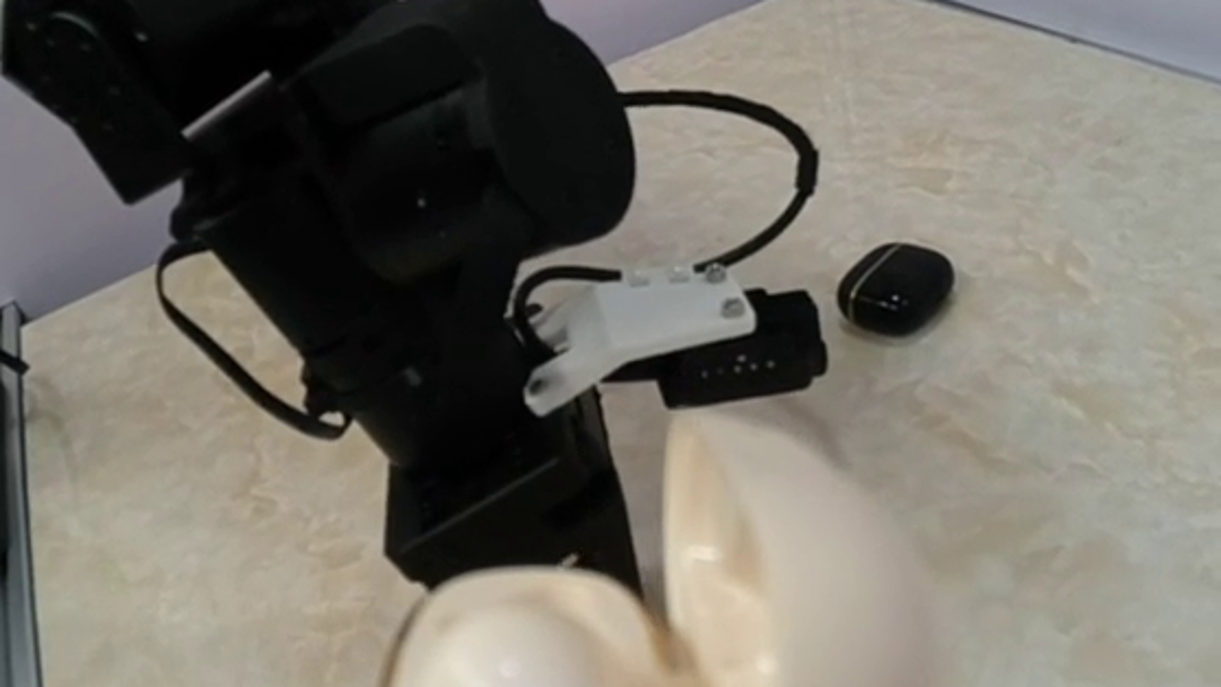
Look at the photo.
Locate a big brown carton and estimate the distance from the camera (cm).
No big brown carton in this image.

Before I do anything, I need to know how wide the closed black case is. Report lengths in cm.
4.8 centimeters.

